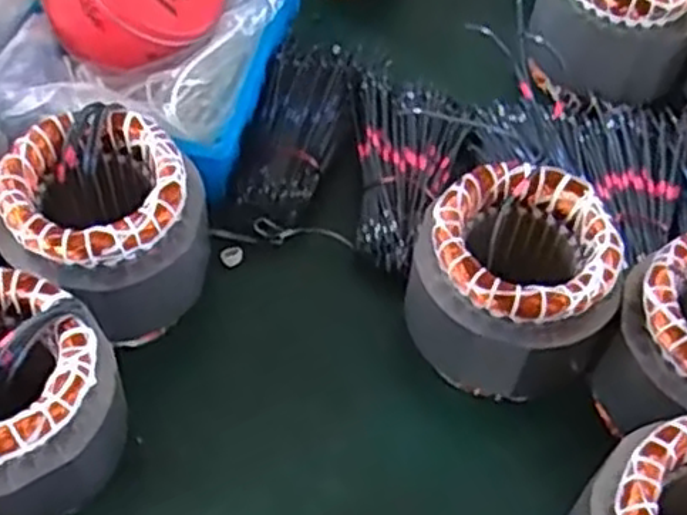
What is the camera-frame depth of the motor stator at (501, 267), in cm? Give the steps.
Opposite edges: (515, 160), (515, 402)
True span parallel to the image plane ≈ 18.0 cm
Apparent span = 402 - 160 = 242 px
Focal length ≈ 860 px
Distance from the camera = focal length × true span / apparent span = 860 × 18.0 / 242 = 64.0 cm
